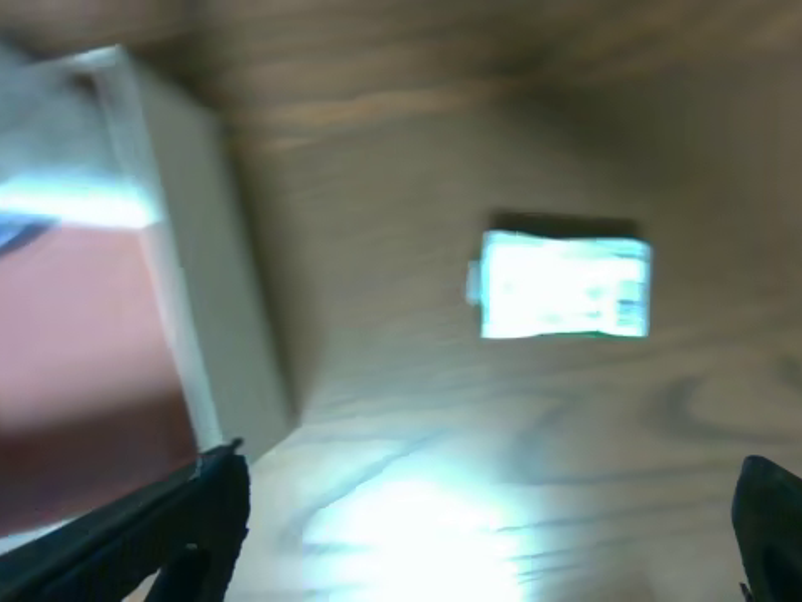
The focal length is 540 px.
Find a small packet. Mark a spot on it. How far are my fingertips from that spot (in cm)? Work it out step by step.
Where the fingertips would meet: at (483, 498), depth ~ 9.5 cm
Small packet: at (565, 288), depth ~ 29.1 cm
Forward = object depth - fingertip depth = 29.1 - 9.5 = 19.6 cm
Right of the fingertips ~ 4.4 cm
Down from the fingertips ~ -4.0 cm
Straight-line distance = sqrt(forward**2 + right**2 + down**2) = sqrt(19.6**2 + 4.4**2 + (-4.0)**2) = 20.5 cm
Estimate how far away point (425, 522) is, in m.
0.32
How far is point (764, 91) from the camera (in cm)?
31.8
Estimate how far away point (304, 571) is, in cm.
31.7
